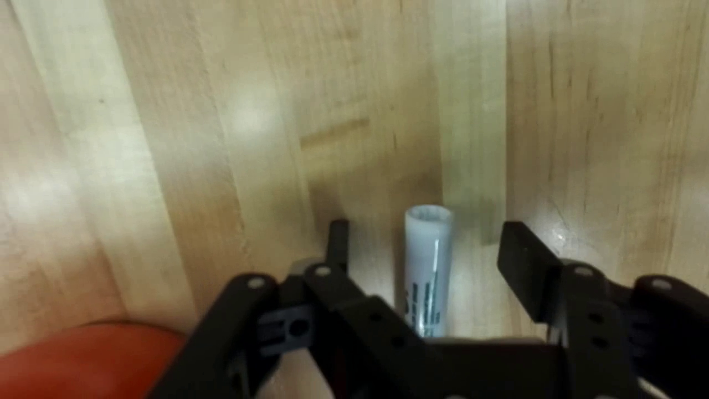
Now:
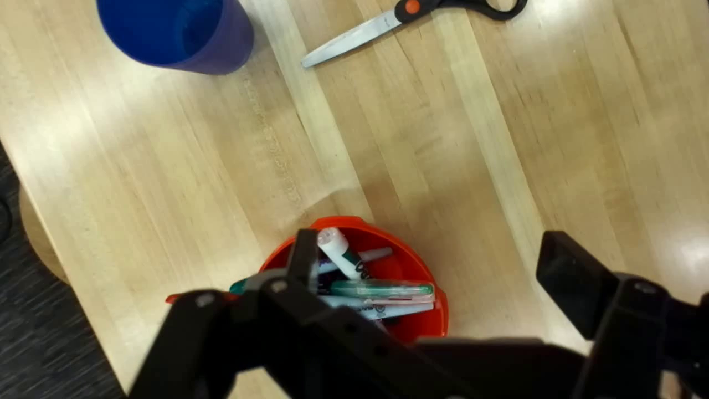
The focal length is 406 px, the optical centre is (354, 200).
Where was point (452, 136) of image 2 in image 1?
[392, 114]
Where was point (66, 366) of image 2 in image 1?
out of view
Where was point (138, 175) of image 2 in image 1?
out of view
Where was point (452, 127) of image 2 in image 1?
[396, 95]
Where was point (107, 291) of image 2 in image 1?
out of view
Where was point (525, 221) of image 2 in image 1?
[480, 310]
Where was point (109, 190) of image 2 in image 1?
out of view
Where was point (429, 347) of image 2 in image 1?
on the gripper
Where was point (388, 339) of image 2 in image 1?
on the gripper
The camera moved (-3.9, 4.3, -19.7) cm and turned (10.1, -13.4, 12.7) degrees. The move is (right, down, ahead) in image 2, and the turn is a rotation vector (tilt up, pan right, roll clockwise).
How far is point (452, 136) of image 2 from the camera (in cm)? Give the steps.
In image 1: (392, 114)
Lens distortion: small
Without the rotation = (392, 114) rotated by (-10.1, 13.4, -12.7) degrees = (476, 167)
Disparity in y = 167 − 136 = 31 px
Pixels from centre = 167 − 200 = -33 px
Depth = (focal length × move down − pixels from centre × move ahead) / disparity = (406 × 4.3 − (-33) × (-19.7)) / 31 = (1745.8 − 650.1) / 31 = 1095.7 / 31 = 35.3 cm
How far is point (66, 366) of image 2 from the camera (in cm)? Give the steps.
In image 1: out of view, so can't triangulate
Depth by eye ≈ 142.7 cm
